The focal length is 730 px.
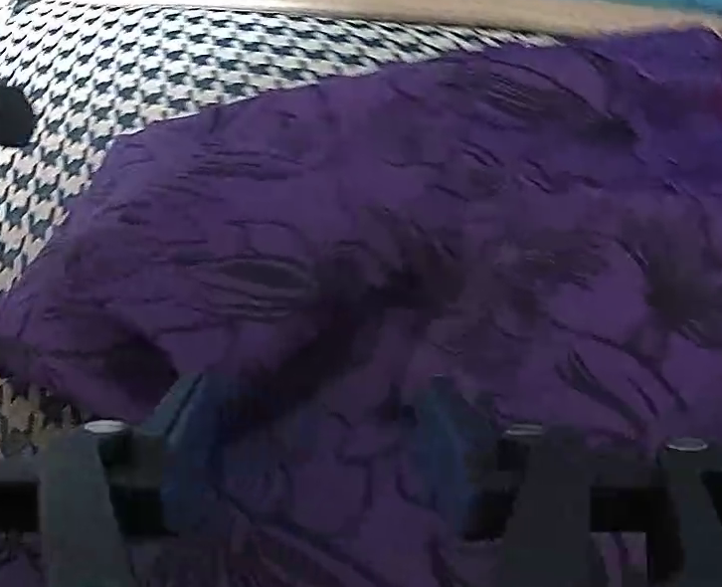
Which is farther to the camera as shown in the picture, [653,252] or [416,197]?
[416,197]

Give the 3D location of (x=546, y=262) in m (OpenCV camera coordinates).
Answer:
(0.063, -0.010, 0.246)

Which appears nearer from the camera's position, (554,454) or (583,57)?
(554,454)

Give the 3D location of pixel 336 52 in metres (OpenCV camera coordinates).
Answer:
(-0.013, -0.138, 0.411)

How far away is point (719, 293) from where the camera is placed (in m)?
0.219

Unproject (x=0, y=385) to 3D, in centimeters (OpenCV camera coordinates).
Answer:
(-14.6, 4.0, 27.6)

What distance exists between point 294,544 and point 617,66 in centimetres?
24.0

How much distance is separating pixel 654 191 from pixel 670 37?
0.340 ft

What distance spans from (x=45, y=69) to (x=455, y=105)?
319mm

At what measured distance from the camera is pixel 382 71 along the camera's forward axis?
345mm

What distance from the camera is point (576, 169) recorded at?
28.7 cm

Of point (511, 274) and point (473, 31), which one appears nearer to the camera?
point (511, 274)

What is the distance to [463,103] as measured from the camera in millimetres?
319

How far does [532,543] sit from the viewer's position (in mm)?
70

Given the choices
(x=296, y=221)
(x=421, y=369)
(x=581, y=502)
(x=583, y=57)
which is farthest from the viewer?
(x=583, y=57)

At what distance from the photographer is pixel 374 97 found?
1.101 ft

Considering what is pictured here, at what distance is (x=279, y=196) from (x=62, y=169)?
162 mm

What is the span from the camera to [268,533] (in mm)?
209

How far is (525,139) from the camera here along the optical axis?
0.302 metres

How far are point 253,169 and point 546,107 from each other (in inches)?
5.16

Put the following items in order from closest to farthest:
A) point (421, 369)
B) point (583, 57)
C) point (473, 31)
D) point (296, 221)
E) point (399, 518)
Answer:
point (399, 518), point (421, 369), point (296, 221), point (583, 57), point (473, 31)

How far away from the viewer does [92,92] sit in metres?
0.440

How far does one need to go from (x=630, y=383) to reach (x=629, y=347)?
0.050ft
